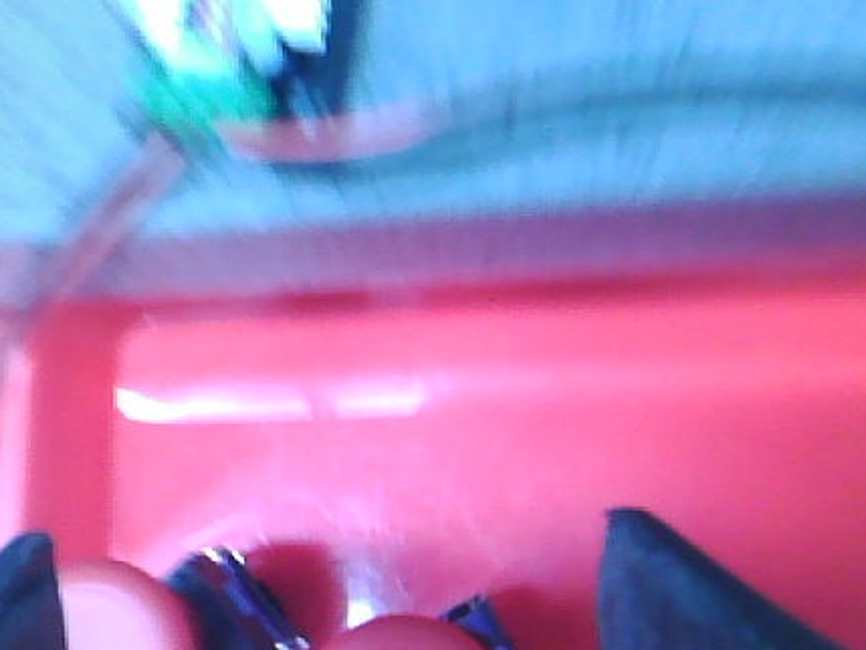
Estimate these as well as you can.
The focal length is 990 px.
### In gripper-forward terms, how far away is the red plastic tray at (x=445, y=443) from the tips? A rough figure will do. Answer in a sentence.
The red plastic tray lies ahead of the gripper tips, along the gripper axis, by 12 cm.

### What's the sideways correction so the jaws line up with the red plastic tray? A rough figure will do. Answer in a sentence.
To line the gripper up with the red plastic tray, it needs to move 3 cm to the right.

